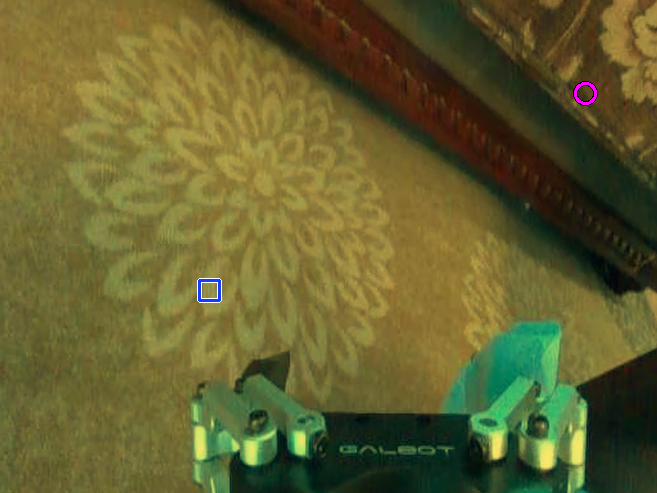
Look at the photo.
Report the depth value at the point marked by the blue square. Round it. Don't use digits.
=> Forty-eight centimetres.
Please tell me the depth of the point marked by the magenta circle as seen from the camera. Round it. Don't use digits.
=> Fifty-six centimetres.
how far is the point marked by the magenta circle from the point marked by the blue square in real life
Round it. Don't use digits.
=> Fifty-four centimetres.
